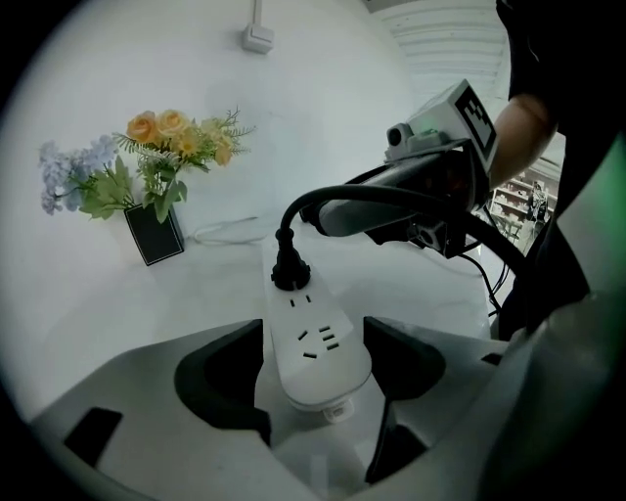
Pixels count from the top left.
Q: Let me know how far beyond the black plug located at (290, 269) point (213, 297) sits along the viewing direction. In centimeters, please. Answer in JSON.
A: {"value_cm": 4.5}
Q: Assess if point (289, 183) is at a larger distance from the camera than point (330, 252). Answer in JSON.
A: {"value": true}
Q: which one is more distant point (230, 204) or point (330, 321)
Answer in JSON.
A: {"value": "point (230, 204)"}
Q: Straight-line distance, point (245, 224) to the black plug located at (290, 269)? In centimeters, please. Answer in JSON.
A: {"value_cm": 33.0}
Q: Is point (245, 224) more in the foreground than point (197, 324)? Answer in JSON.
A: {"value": false}
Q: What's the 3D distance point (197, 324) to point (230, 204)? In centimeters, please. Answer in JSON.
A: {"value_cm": 34.7}
